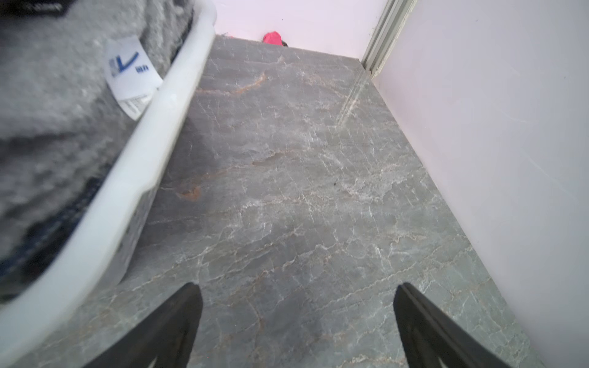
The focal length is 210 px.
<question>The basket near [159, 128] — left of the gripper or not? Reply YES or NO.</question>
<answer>YES.</answer>
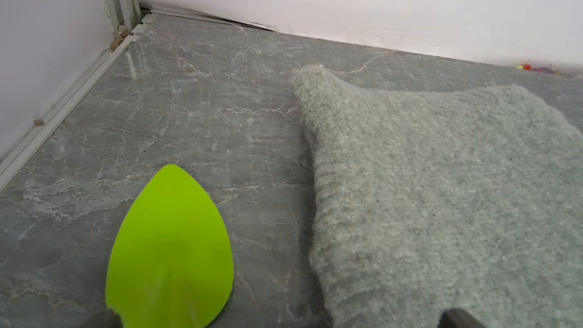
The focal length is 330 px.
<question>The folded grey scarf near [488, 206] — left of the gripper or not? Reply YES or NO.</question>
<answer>NO.</answer>
